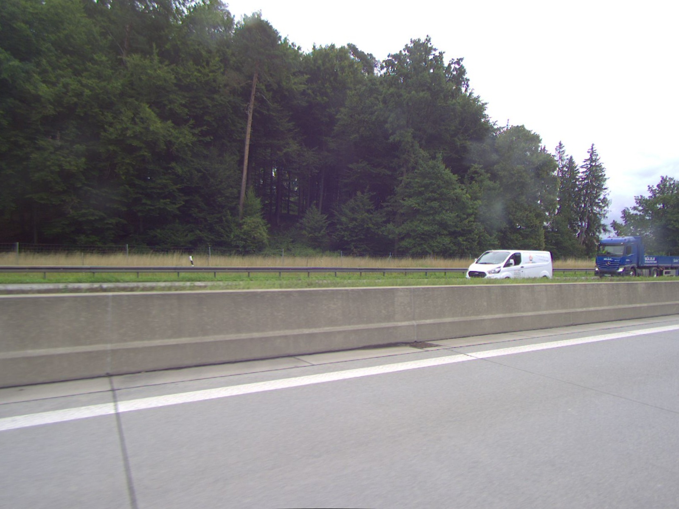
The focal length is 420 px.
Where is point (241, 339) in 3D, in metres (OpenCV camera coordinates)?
(-1.43, 1.19, 6.01)

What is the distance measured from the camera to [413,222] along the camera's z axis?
5011 centimetres

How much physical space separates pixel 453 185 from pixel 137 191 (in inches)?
1408

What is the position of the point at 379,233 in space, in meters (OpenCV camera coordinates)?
(5.42, -2.68, 56.83)

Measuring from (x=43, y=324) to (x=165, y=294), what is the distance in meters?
1.38

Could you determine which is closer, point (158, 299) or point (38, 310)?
point (38, 310)

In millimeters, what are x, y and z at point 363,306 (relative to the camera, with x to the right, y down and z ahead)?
(406, 877, 7253)

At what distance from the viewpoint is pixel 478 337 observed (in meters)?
7.85

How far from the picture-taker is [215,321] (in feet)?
19.3

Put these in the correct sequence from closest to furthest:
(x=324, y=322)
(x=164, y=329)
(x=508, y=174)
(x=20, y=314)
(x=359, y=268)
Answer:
1. (x=20, y=314)
2. (x=164, y=329)
3. (x=324, y=322)
4. (x=359, y=268)
5. (x=508, y=174)

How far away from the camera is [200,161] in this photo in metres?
44.9

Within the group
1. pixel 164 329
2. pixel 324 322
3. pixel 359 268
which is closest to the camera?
pixel 164 329

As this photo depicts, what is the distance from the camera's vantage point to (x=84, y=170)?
125ft

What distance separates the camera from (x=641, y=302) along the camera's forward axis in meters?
12.4

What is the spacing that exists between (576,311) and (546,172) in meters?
54.5

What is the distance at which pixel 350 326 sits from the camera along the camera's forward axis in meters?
7.03

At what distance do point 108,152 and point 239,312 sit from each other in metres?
46.7

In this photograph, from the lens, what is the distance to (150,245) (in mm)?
44764

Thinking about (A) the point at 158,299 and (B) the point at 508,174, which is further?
(B) the point at 508,174

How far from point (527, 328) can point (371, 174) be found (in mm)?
52916

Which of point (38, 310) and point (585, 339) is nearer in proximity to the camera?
point (38, 310)

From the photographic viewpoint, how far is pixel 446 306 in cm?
829

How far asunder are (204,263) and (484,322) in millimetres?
21811
